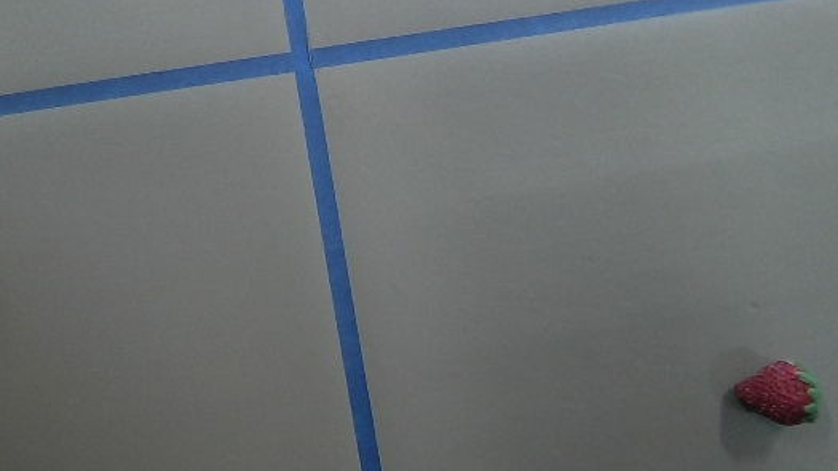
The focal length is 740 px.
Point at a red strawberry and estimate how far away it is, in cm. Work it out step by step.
Position in the image: (782, 393)
Edges: (768, 417), (794, 364)
Size in pixels = √((794 - 768)² + (417 - 364)²) = 59 px
Physical size ≈ 2.8 cm
Depth = focal length × physical size / size in pixels = 740 × 2.8 / 59 = 35.1 cm
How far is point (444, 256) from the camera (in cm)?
37.0
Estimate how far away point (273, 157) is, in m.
0.366
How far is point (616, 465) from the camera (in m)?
0.373
